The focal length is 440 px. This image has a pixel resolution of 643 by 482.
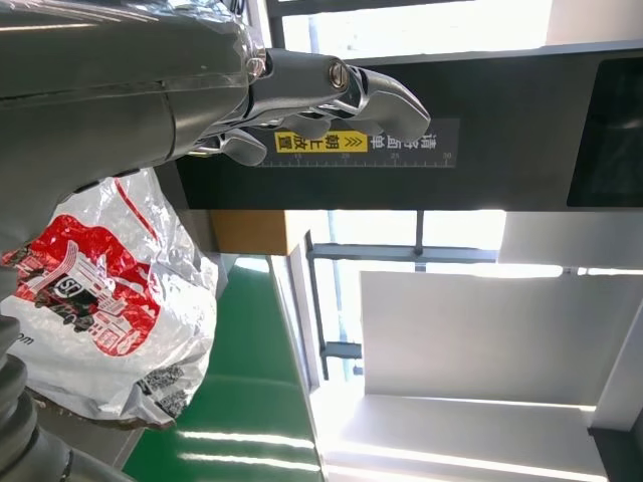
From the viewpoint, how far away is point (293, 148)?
1.410ft

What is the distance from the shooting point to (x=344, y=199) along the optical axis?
0.45 m

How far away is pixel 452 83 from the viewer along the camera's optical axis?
377 mm

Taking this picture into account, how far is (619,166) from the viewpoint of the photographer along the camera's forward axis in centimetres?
37.9

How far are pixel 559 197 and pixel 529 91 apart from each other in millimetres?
102

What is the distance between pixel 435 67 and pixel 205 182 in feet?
0.84

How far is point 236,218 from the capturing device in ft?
1.83

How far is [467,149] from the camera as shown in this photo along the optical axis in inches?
15.68

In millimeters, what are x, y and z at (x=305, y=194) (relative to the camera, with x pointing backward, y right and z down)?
(-451, -16, -48)

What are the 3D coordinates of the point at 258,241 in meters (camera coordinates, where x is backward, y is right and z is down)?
(-0.576, -0.083, 0.001)

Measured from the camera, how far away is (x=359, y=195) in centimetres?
44.0

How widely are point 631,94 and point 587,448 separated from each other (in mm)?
3613

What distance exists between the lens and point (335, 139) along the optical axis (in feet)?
1.36
